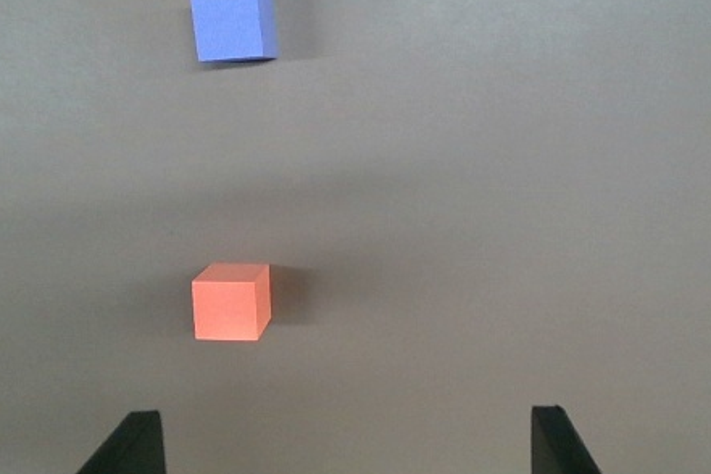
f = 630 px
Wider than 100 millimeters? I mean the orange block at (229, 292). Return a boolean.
False
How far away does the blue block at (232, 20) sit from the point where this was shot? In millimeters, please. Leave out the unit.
553
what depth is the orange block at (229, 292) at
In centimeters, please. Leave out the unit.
60.0
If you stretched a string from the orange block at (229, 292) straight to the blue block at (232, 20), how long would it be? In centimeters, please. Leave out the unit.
25.4
